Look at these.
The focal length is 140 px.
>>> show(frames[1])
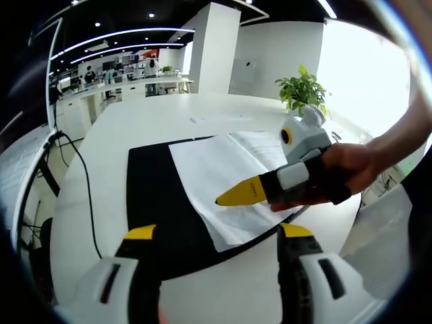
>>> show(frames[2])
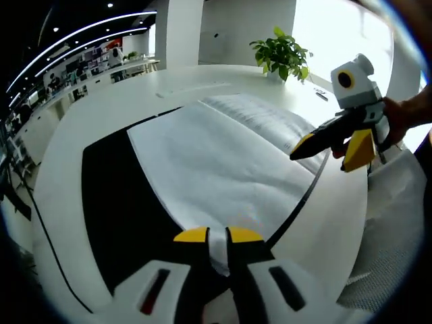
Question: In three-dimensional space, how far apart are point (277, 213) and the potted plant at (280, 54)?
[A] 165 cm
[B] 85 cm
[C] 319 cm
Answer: [B] 85 cm

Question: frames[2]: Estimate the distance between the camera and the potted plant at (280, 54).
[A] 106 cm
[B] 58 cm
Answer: [B] 58 cm

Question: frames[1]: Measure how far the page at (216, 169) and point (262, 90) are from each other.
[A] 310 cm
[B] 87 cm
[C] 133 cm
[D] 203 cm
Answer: [A] 310 cm

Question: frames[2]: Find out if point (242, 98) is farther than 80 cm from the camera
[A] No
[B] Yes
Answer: [A] No

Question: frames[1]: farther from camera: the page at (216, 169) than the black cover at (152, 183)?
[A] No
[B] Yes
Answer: [B] Yes

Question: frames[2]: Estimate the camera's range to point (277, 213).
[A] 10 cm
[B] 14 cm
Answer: [B] 14 cm

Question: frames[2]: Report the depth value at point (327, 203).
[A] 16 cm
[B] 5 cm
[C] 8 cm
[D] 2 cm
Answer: [A] 16 cm

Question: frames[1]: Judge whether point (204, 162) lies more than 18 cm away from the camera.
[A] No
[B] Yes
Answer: [B] Yes

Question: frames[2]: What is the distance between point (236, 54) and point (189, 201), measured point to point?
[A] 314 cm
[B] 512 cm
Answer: [A] 314 cm

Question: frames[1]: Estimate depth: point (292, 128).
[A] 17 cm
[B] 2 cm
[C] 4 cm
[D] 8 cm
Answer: [A] 17 cm

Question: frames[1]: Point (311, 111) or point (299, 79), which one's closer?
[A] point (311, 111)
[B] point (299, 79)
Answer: [A] point (311, 111)

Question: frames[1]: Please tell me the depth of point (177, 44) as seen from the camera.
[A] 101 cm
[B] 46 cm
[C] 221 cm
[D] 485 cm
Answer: [D] 485 cm

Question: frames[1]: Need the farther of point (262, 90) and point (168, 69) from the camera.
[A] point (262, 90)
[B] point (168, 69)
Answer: [B] point (168, 69)

